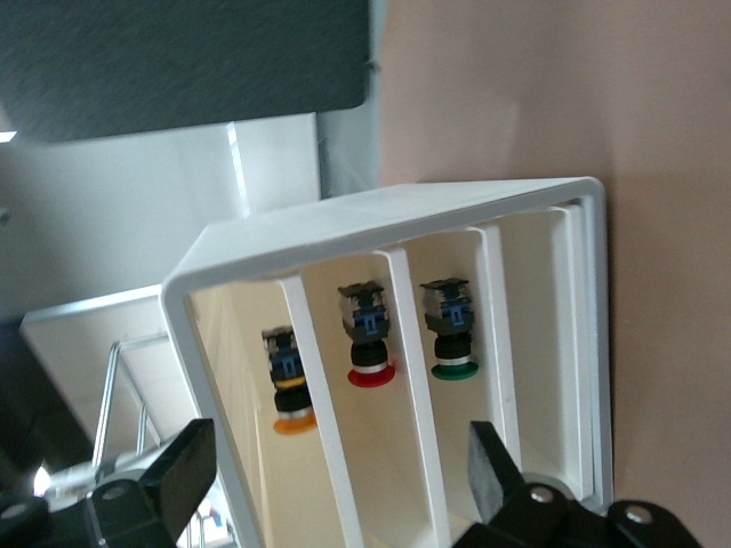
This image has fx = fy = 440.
Input: So how far away from us is the red-capped button at (369, 337) in this picture? [centimetres] Digits only.
Output: 33.9
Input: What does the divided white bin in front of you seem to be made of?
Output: Plastic
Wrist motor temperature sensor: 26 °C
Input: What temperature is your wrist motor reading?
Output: My wrist motor temperature reads 26 °C.
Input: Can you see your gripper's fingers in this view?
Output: Yes, dark gripper fingers are visible along the bottom of the view.
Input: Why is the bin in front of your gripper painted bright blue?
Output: The bin isn't bright blue; it's white.
Input: If you measured from the camera, would point (708, 140) or point (160, 469) be closer?
Output: point (160, 469)
